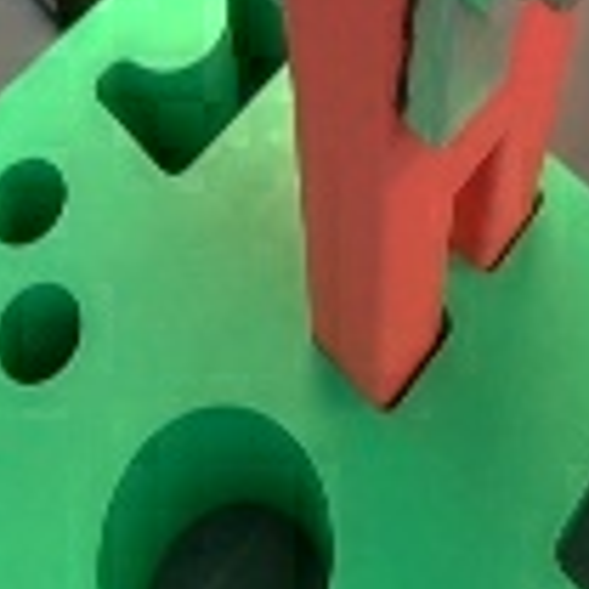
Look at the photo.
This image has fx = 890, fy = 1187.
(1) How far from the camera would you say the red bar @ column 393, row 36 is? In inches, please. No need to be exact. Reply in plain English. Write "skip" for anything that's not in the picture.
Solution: 5 in from the camera.
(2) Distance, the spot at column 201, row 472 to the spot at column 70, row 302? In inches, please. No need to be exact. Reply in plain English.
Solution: Looks like 2 in.
